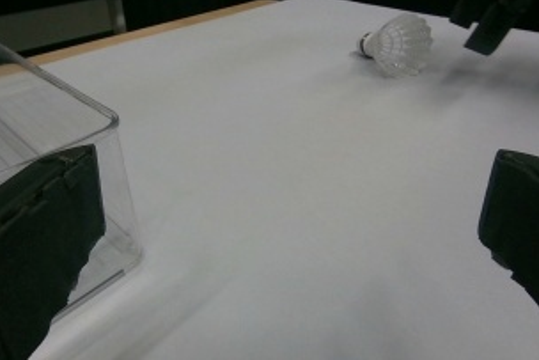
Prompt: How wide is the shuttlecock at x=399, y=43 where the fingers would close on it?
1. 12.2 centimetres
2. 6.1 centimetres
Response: 2

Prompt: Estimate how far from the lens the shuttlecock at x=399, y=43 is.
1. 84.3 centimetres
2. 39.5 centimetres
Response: 2

